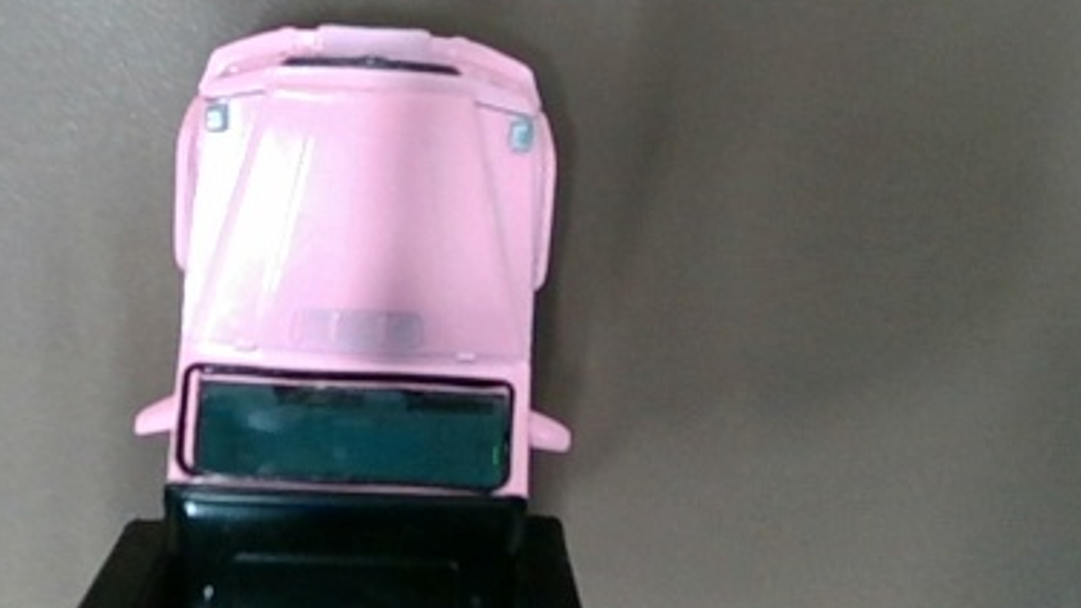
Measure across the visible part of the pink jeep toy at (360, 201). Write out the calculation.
Real size ≈ 5.7 cm
Opposite edges: (349, 484), (368, 29)
Size in pixels = √((368 - 349)² + (484 - 29)²) = 455 px
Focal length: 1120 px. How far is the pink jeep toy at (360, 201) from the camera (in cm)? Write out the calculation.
Depth = focal length × real size / size in pixels = 1120 × 5.7 / 455 = 14.0 cm
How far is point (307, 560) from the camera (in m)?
0.132
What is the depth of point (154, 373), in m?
0.181
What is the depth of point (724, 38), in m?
0.171
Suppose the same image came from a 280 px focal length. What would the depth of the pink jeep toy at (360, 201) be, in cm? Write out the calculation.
Depth = focal length × real size / size in pixels = 280 × 5.7 / 455 = 3.5 cm
